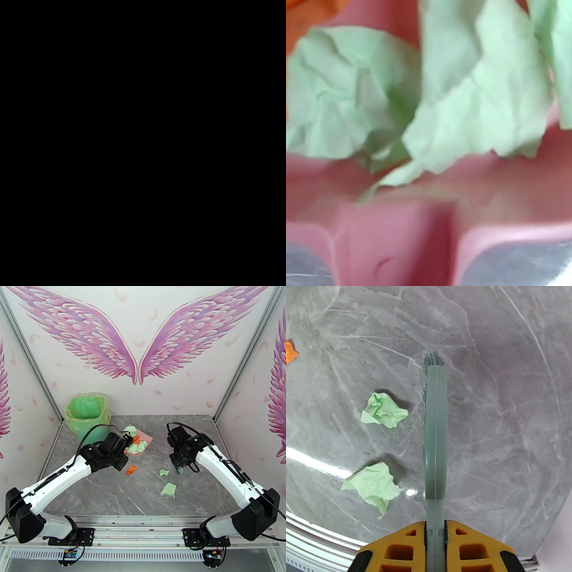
### Let me know whether the point at (315, 202) is farther from the camera than 3 centimeters.
yes

### How much distance separates the camera from the paper scraps seen at (476, 79)?
approx. 7.2 centimeters

### What distance separates the point at (532, 121) from the camera?
approx. 8.3 centimeters

### Give the depth of the point at (322, 169) relative to the camera.
approx. 8.5 centimeters

### For this image, determine the depth of the point at (396, 230).
approx. 6.7 centimeters

### which one closer to camera, the point at (493, 273) or the point at (460, 134)?
the point at (460, 134)

### What distance separates the point at (301, 64) from the camera?
approx. 7.2 centimeters

